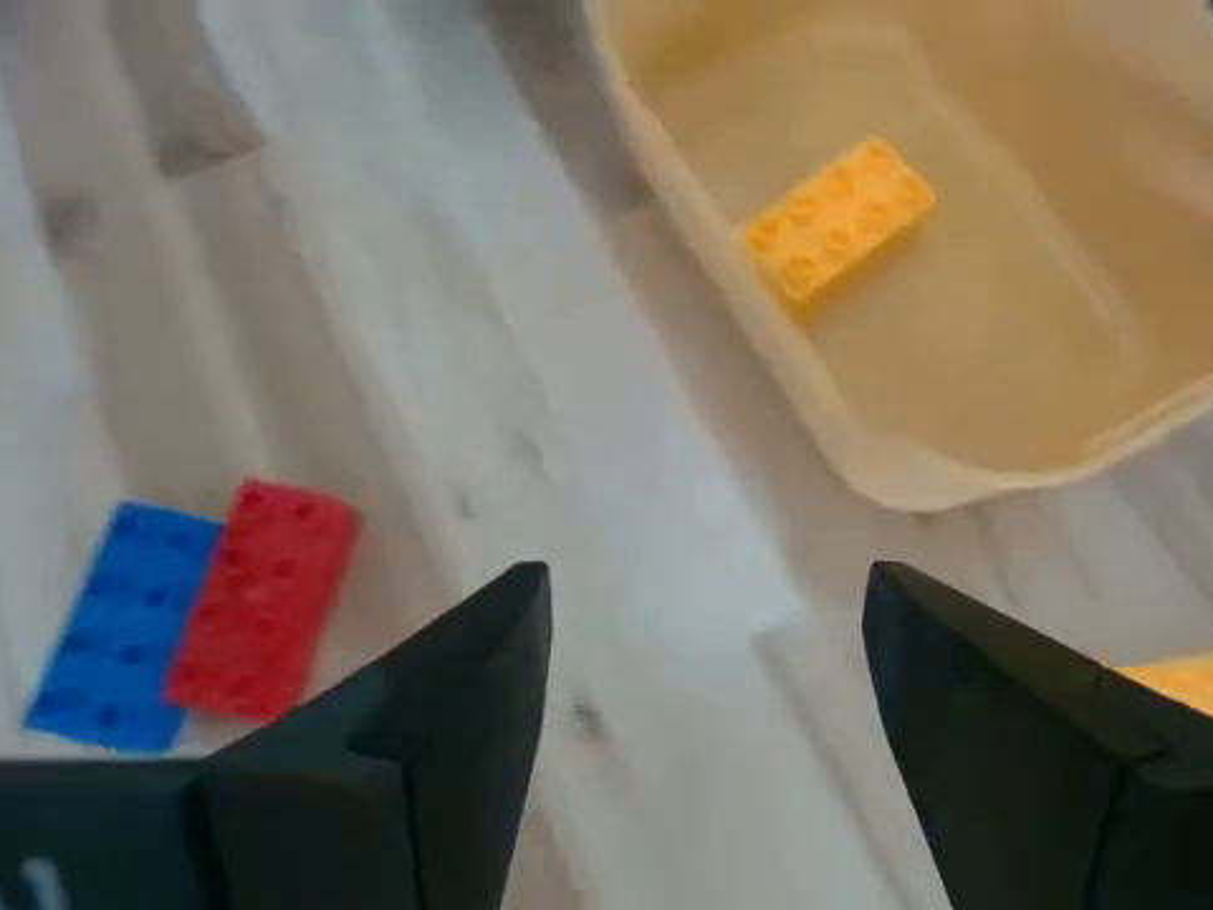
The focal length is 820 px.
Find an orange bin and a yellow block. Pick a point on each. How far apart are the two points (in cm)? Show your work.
Orange bin: pixel (1004, 302), depth ≈ 27.5 cm
Yellow block: pixel (837, 221), depth ≈ 26.4 cm
Gap across the image ≈ 6.4 cm
Depth gap = 27.5 - 26.4 = 1.1 cm
Total distance = √(gap across the image² + depth gap²) = √(6.4² + 1.1²) = 6.5 cm
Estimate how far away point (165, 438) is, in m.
0.259
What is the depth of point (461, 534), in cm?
25.1
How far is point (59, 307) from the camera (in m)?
0.272
